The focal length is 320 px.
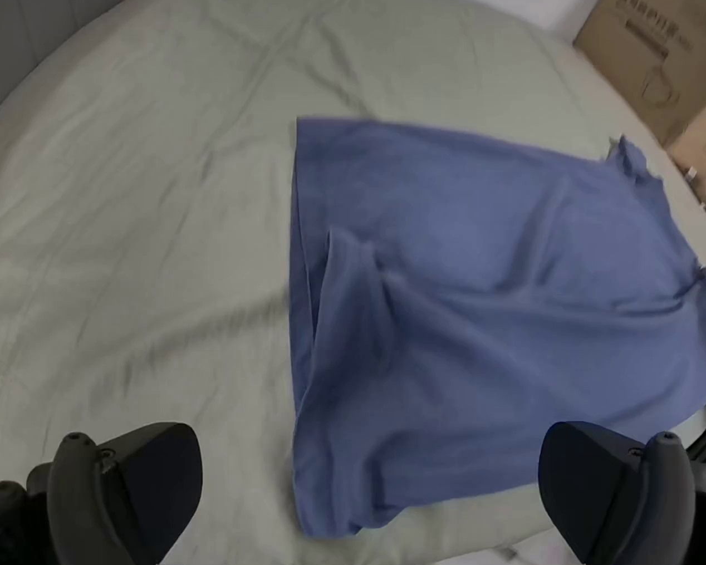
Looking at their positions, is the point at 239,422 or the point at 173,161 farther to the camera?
the point at 173,161

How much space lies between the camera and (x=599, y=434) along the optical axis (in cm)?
6.1

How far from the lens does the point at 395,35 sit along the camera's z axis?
15.65 inches

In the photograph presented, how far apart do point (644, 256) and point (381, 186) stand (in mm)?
346

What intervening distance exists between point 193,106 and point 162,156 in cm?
7.4

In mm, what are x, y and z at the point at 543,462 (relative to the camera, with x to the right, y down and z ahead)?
(59, 57, 76)

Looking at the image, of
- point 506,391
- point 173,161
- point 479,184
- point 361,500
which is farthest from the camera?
point 479,184

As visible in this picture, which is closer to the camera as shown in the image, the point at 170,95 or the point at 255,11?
the point at 170,95

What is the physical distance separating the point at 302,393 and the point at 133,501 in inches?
5.21

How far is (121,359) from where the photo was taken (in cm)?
16.5

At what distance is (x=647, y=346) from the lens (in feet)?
0.745

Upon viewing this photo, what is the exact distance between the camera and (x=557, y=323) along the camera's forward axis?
0.219 m

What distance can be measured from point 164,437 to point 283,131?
0.860 ft

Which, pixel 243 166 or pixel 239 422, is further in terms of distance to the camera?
pixel 243 166

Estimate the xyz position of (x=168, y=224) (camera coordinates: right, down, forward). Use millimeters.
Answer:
(-137, -42, 208)

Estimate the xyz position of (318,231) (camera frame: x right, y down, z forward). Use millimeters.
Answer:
(-25, -36, 223)

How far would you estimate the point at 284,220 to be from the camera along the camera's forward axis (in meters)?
0.223

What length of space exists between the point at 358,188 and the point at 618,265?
0.290 metres

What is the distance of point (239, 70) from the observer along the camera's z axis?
301 millimetres

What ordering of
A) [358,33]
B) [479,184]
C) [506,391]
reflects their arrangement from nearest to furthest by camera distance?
[506,391] < [479,184] < [358,33]

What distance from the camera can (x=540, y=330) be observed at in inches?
8.44

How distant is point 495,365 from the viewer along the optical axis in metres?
0.197

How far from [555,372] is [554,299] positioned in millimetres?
61
